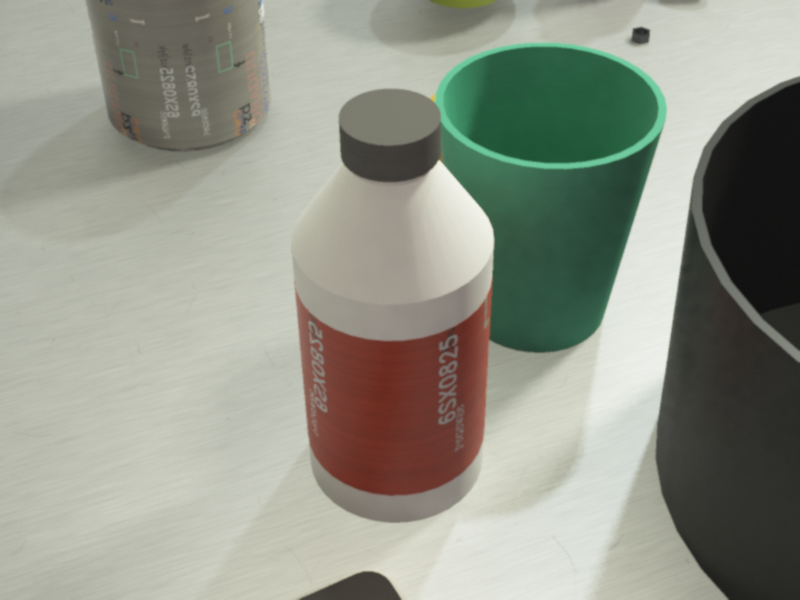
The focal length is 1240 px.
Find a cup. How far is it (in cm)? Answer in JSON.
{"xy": [551, 204], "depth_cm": 43.8}
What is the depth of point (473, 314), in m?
0.388
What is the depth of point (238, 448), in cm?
46.5
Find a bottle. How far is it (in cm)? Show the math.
Position in the image: (393, 316)
Edges: (296, 305), (490, 305)
Size in pixels = 490 − 296 = 194 px
Real size ≈ 6.2 cm
Depth = focal length × real size / size in pixels = 1240 × 6.2 / 194 = 39.6 cm
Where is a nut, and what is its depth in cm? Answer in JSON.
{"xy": [640, 35], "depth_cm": 67.8}
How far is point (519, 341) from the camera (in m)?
0.497
